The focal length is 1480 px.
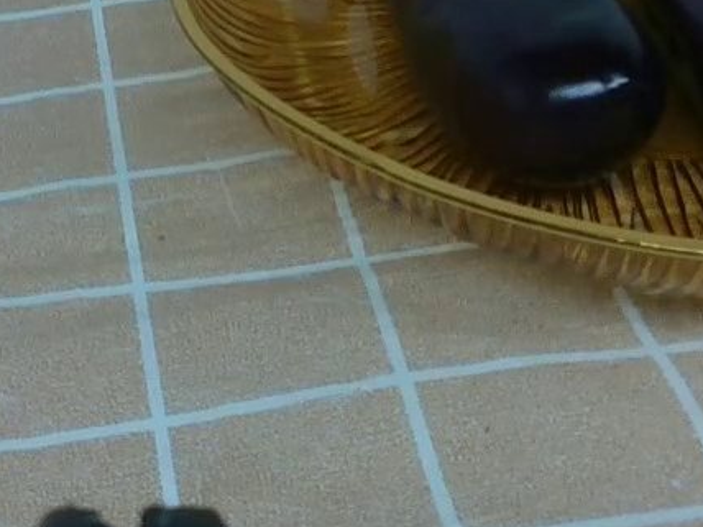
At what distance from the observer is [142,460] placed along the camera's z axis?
281 millimetres

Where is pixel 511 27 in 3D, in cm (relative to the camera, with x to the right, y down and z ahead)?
(3.2, -4.9, 31.6)

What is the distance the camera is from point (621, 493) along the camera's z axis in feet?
0.91

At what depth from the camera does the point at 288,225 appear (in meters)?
0.33

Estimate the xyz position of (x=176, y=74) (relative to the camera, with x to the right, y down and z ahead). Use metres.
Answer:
(-0.044, -0.048, 0.373)

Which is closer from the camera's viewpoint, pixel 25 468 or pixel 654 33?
pixel 25 468

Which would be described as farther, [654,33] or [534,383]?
[654,33]

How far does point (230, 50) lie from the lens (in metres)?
0.34

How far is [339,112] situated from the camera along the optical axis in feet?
1.17

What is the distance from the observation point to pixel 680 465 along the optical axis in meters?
0.28

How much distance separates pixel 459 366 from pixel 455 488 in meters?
0.03

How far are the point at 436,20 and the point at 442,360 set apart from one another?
7.8cm

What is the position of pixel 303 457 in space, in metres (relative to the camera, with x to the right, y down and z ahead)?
(-0.009, 0.036, 0.282)

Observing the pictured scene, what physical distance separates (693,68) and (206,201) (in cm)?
10.7

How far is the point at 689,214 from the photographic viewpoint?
327mm

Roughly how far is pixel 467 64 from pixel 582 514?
0.10 metres

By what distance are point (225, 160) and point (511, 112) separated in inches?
2.82

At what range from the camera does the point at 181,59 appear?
14.90 inches

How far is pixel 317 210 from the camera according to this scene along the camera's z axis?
1.093ft
